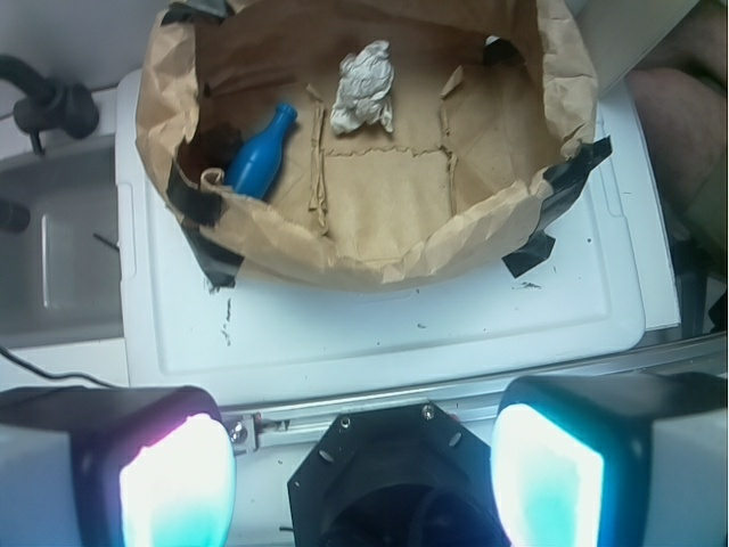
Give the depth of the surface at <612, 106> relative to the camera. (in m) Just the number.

0.306

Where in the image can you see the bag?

<376, 251>

